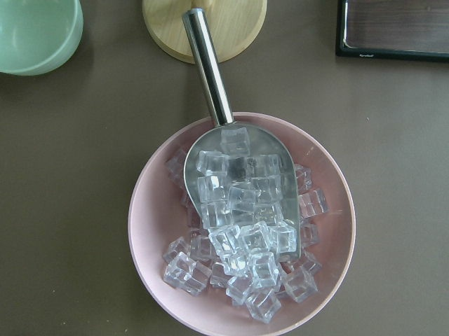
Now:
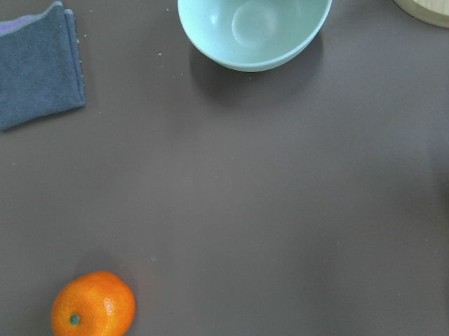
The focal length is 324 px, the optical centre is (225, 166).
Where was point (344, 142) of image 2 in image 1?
[97, 139]
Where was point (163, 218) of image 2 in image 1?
out of view
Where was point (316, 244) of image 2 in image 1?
[66, 218]
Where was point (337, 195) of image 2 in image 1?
[87, 181]
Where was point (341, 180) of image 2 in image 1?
[91, 169]
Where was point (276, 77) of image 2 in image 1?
[54, 81]
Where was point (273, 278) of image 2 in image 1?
[29, 243]
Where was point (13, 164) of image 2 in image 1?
out of view
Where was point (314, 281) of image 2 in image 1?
[61, 246]
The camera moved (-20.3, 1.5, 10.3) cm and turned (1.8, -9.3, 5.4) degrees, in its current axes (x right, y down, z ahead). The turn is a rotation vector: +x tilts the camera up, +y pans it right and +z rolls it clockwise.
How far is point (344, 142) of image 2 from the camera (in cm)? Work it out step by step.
Same point in image 1: (97, 139)
Lens distortion: small
Corrected for the turn = (97, 139) rotated by (-1.8, 9.3, -5.4) degrees = (153, 159)
Shift in x = 153 - 344 = -191 px
Pixels from centre = 153 - 225 = -72 px
Depth = (focal length · move right - pixels from centre · move ahead) / shift = (324 · (-20.3) - (-72) · 10.3) / (-191) = (-6577.2 - (-741.6)) / (-191) = -5835.6 / (-191) = 30.6 cm
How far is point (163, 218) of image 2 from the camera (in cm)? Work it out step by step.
Same point in image 1: out of view, so can't triangulate
Estimated depth ≈ 33.8 cm
